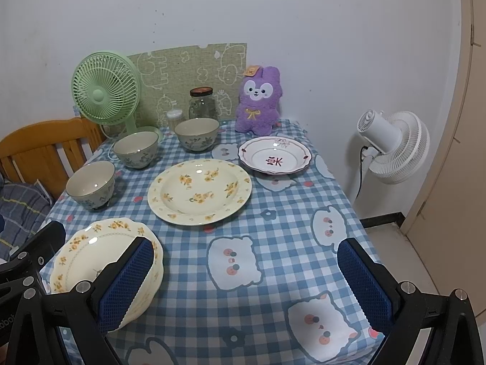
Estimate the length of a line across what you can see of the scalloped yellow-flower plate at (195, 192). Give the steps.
Physical size ≈ 20.4 cm
Opposite edges: (148, 202), (251, 181)
Apparent size = sqrt((251 - 148)^2 + (202 - 181)^2) = 105 px
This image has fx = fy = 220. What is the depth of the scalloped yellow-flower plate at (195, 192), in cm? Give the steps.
Distance from the camera = focal length * physical size / apparent size = 220 * 20.4 / 105 = 42.7 cm
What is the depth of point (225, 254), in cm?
33.6
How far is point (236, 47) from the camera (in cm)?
62.8
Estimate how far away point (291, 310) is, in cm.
25.6
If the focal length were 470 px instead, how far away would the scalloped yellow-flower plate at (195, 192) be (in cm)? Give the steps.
Distance from the camera = focal length * physical size / apparent size = 470 * 20.4 / 105 = 91.3 cm
